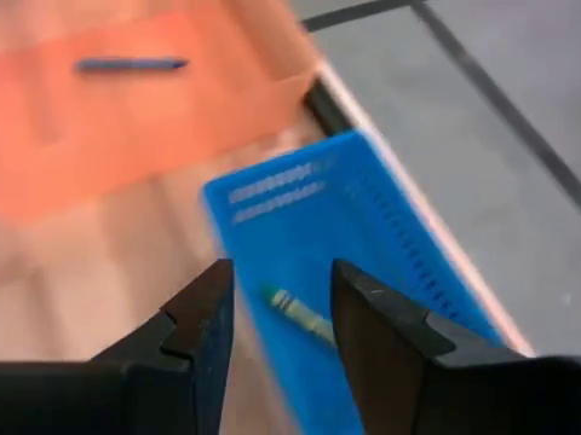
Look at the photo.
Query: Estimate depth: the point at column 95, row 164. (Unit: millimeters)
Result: I'd say 239 mm.
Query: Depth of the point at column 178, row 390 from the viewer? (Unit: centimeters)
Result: I'd estimate 4.7 cm.
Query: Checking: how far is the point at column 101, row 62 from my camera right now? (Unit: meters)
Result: Roughly 0.310 m from the viewpoint.
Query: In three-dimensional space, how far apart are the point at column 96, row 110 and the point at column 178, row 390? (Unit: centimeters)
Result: About 30.8 cm apart.
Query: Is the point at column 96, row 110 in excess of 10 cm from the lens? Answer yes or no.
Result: yes
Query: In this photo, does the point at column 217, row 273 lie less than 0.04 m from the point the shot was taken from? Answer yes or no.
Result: no
